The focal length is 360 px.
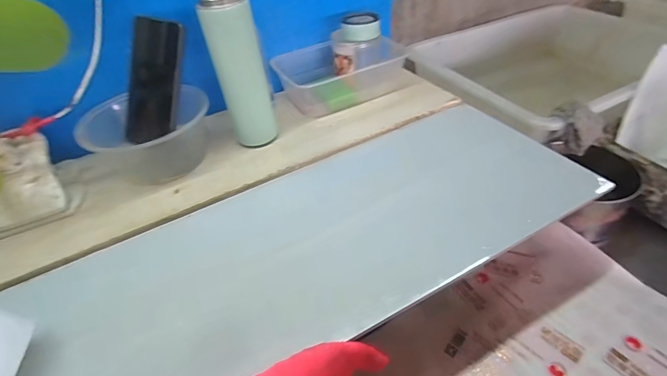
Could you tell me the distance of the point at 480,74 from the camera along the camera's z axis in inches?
36.76

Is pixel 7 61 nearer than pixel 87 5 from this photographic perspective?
Yes

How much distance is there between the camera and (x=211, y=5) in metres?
0.42

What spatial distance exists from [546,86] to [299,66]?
24.39 inches

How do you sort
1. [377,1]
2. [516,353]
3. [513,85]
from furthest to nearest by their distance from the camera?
[513,85] > [377,1] > [516,353]

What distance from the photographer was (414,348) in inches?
16.72

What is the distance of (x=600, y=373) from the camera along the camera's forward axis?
38.8 centimetres

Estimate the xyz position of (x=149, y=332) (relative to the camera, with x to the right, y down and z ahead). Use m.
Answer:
(-0.223, 0.175, 0.437)

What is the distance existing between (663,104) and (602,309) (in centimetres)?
36.9

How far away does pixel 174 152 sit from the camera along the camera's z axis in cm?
48.0

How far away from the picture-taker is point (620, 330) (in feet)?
1.38

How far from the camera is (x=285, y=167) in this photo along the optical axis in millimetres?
498

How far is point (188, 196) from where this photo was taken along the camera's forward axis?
47.1 centimetres

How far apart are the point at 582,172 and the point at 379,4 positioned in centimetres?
44.2

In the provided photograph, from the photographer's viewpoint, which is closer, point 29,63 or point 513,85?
point 29,63

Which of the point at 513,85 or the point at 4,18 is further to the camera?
the point at 513,85

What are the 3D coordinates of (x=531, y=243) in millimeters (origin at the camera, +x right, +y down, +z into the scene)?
(279, 79, 508)

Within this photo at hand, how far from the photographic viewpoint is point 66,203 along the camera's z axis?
0.45 m

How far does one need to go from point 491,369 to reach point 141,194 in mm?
478

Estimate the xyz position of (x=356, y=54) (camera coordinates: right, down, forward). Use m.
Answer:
(0.041, -0.236, 0.635)

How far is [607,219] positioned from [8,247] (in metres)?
0.76

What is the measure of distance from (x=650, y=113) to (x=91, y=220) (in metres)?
0.84

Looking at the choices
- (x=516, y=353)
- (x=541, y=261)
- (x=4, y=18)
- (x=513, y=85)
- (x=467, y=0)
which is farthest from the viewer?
(x=513, y=85)
